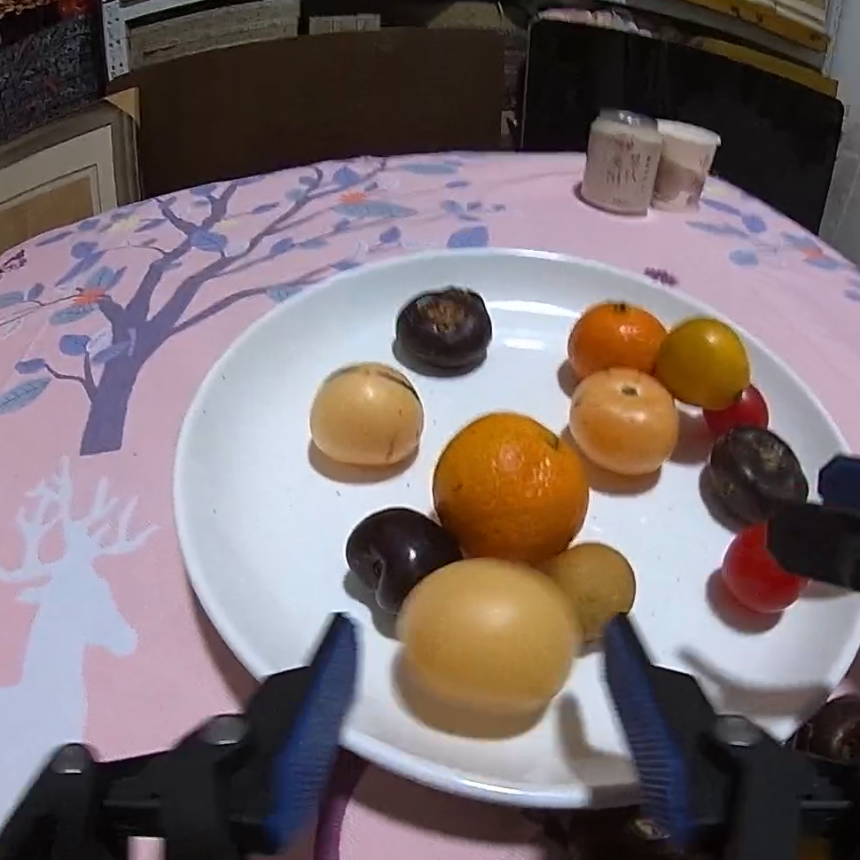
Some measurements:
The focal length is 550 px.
Should a planner that only sees the right half of the picture be able to grasp the white plate @ (262, 525)?

No.

Which sits closer to the frame's left border: the red tomato @ (754, 581) or the dark wrinkled purple fruit @ (444, 329)?

The dark wrinkled purple fruit.

With pixel rows counted downward from the top edge, which has the smaller row number, the dark wrinkled purple fruit @ (444, 329) or the red tomato @ (754, 581)?

The dark wrinkled purple fruit.

Scanning the photo from its right edge to its left, does the centre come before or after the white plate @ (262, 525)?

Before.

After rotating the picture a whole turn, is the red tomato @ (754, 581) on the left or right of the dark wrinkled purple fruit @ (444, 329)?

Right.

